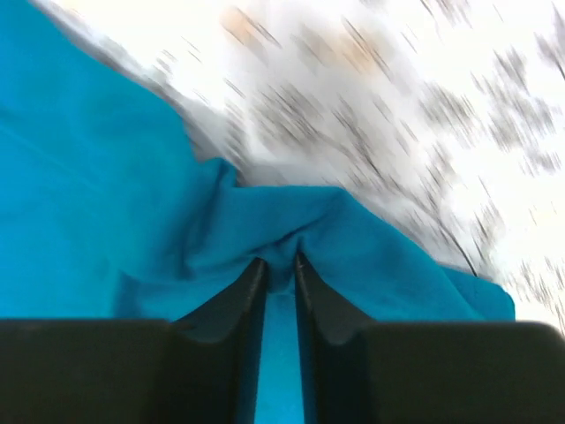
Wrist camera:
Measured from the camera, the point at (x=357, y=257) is 13.8 cm away.
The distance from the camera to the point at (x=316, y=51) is 11.8 cm.
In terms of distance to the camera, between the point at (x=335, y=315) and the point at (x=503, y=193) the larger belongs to the point at (x=503, y=193).
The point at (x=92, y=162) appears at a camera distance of 13.4 cm.
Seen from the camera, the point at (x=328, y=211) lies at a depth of 13.6 cm.
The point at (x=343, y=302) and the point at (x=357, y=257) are 4.8 cm apart.
